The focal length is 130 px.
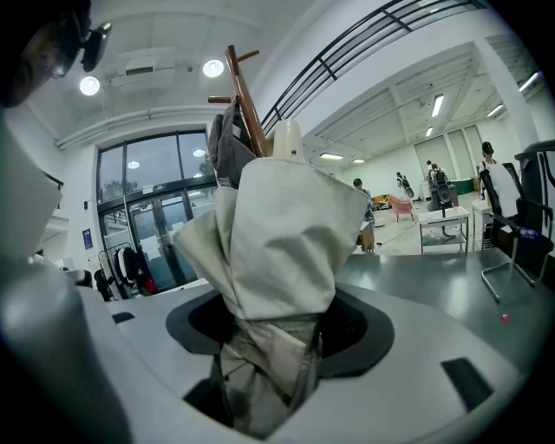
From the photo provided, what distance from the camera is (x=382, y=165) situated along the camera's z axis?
472.0cm

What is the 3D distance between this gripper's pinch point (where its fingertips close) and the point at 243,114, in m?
0.358

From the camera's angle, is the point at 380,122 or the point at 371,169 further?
the point at 371,169

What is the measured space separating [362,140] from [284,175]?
463.7 cm

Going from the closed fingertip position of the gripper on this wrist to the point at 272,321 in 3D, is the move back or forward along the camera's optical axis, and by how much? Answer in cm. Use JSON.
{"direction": "back", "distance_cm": 2.9}

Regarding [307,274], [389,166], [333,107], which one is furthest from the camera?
[389,166]

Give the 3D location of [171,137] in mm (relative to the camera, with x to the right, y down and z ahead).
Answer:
(-3350, -2545, 3027)

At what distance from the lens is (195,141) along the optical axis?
11.332 feet

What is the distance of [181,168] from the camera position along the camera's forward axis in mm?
3182

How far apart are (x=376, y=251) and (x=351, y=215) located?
310.9 centimetres

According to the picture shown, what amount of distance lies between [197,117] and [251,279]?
5.130 meters

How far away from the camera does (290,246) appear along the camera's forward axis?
7.4 centimetres

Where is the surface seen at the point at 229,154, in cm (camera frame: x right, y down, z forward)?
(-8.3, -10.8, 20.2)

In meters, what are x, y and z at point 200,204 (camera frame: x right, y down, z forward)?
(-2.184, -0.403, 3.373)

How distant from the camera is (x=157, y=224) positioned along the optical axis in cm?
270.1

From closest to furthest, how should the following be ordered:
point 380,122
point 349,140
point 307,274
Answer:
point 307,274 → point 380,122 → point 349,140

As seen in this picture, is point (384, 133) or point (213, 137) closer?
point (213, 137)

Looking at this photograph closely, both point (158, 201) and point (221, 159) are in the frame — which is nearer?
point (221, 159)

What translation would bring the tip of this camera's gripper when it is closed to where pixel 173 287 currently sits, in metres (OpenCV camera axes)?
(-2.753, 1.777, 2.579)

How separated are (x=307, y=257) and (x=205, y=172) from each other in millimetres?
4363

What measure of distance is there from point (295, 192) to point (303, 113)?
2824 millimetres

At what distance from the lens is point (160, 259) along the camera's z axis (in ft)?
8.609

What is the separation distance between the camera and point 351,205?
86mm

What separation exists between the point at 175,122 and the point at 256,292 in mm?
5044

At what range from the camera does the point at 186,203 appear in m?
3.164

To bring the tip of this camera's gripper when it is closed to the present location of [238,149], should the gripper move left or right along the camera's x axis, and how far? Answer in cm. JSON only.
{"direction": "left", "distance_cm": 6.0}

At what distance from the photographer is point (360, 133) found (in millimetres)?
2698
